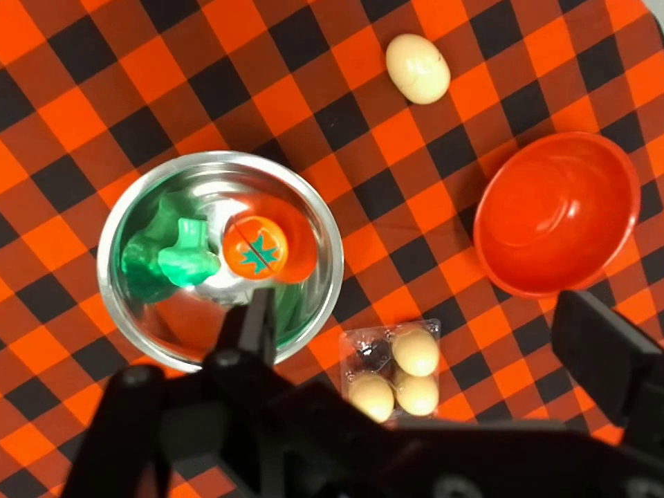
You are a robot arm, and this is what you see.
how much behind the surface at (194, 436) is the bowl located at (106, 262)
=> 11.5 in
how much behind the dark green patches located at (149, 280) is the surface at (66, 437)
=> 3.2 in
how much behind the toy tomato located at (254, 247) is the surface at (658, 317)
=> 5.9 in
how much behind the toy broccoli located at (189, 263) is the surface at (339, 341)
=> 3.0 in
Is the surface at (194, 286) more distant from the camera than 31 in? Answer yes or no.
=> No
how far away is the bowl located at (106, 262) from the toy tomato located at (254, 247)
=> 4.7 in
